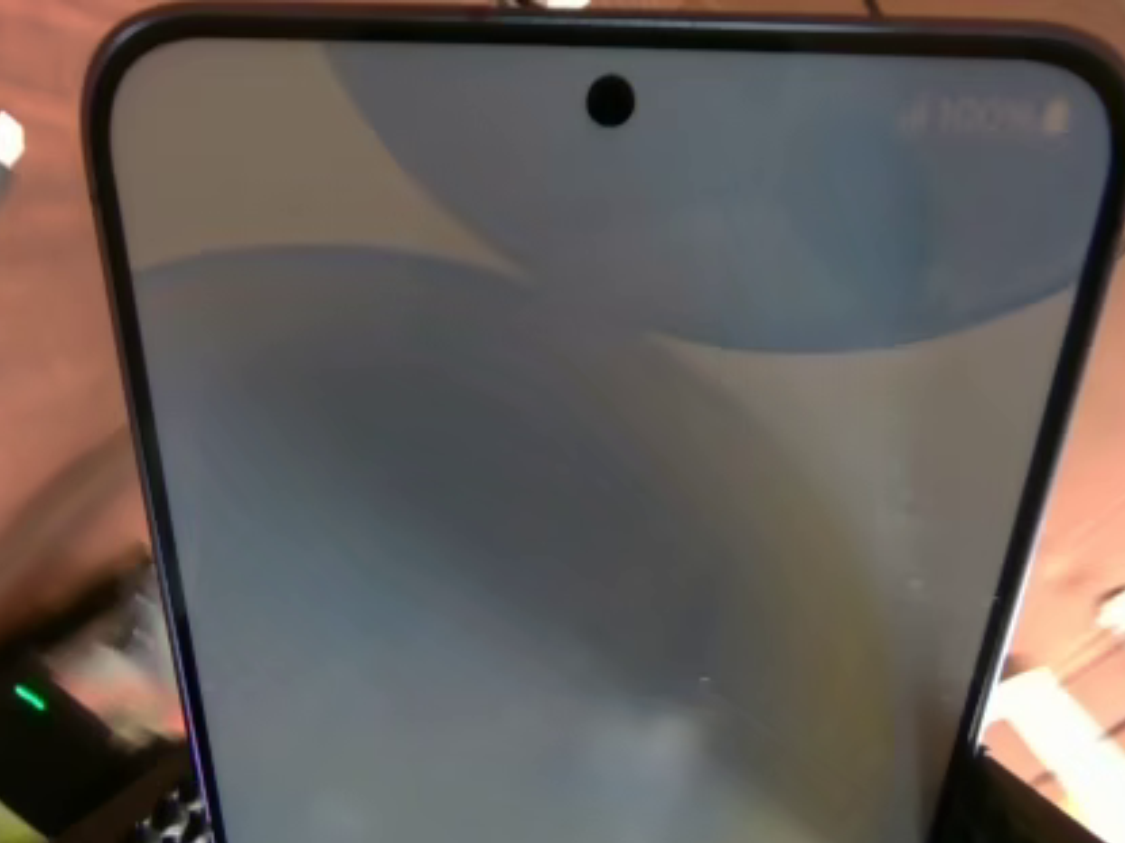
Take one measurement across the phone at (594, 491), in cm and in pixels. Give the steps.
Physical size ≈ 7.2 cm
Edge pixels: (147, 491), (1045, 491)
Apparent size = 1045 − 147 = 898 px
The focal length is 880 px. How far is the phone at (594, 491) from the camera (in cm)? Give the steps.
Depth = focal length × physical size / apparent size = 880 × 7.2 / 898 = 7.1 cm
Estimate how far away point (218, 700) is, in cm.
7.9
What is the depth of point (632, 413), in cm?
6.8
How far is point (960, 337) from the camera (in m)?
0.065
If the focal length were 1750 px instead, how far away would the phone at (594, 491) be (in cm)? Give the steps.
Depth = focal length × physical size / apparent size = 1750 × 7.2 / 898 = 14.0 cm
